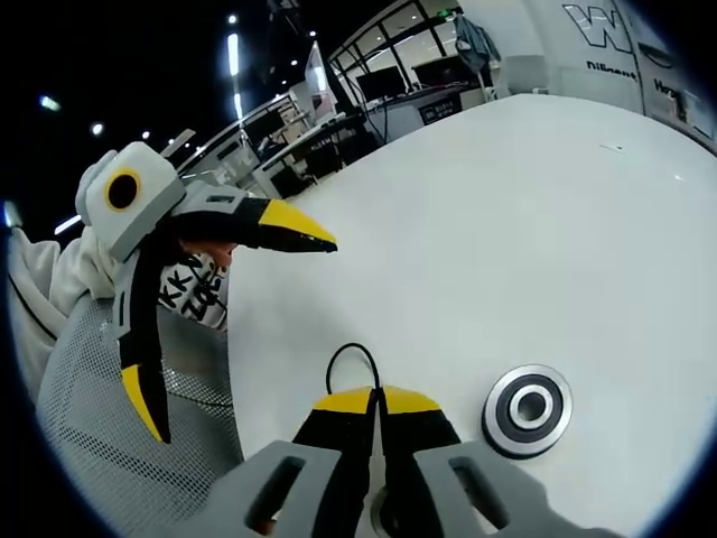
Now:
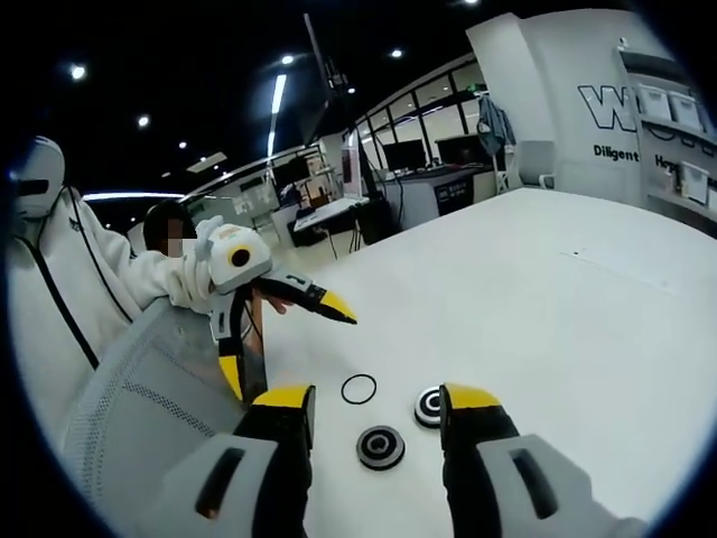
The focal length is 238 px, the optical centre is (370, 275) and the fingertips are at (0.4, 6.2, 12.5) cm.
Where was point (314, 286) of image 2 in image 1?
[248, 199]
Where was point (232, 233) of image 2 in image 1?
[111, 161]
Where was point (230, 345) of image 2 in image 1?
[133, 346]
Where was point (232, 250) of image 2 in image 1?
[108, 183]
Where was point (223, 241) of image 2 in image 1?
[99, 177]
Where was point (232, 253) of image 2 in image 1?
[108, 189]
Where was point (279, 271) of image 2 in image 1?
[197, 197]
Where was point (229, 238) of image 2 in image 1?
[105, 168]
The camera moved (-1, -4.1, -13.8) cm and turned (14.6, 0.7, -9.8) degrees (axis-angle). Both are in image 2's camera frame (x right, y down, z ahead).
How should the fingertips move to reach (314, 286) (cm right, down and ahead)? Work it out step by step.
Match in image 1: (248, 199)
Lens distortion: too large to triangulate
Depth ≈ 27.7 cm
Right of the camera ≈ -6.7 cm
Down from the camera ≈ 1.2 cm
Offset = (right, down, depth) - fingertips = (-6.7, 1.2, 27.7) - (0.4, 6.2, 12.5) = (-7.1, -5.0, 15.2) cm
Between the fingers? no
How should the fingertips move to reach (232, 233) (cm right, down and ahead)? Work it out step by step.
Match in image 1: (111, 161)
Lens distortion: too large to triangulate
Depth ≈ 22.2 cm
Right of the camera ≈ -14.8 cm
Down from the camera ≈ -4.5 cm
Offset = (right, down, depth) - fingertips = (-14.8, -4.5, 22.2) - (0.4, 6.2, 12.5) = (-15.2, -10.7, 9.7) cm
Between the fingers? no
